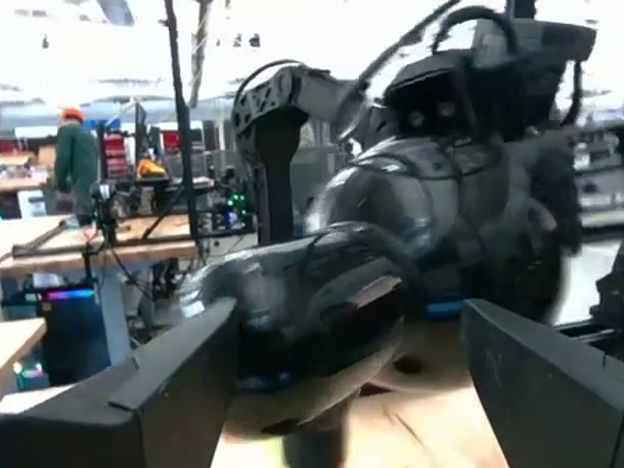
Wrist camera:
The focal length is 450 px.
Let me know the depth of point column 472, row 467.
1. 0.46 m 2. 1.01 m
-> 1
What's the straight distance from point column 66, row 425 over to point column 466, row 197?
1. 0.15 m 2. 0.62 m 3. 0.07 m 4. 0.30 m
-> 1
Find which of point column 201, row 354 and point column 466, row 197 lies farther from the camera.
1. point column 466, row 197 2. point column 201, row 354
-> 1
Please tell me whether point column 277, row 382 or point column 66, row 425 is farther from the camera.
1. point column 66, row 425 2. point column 277, row 382
-> 2
Depth reading at point column 451, row 419?
1. 0.54 m 2. 0.83 m 3. 0.35 m 4. 0.23 m
-> 1
In this picture, how far from the camera is point column 526, row 376?
1. 0.08 m 2. 0.05 m
-> 1
what is distance between point column 526, row 376 and point column 451, row 419
1. 0.28 m 2. 0.52 m 3. 0.97 m
-> 2
Measure how far point column 472, row 467 and point column 201, row 354 are from each other.
1. 0.48 m 2. 0.27 m
-> 1
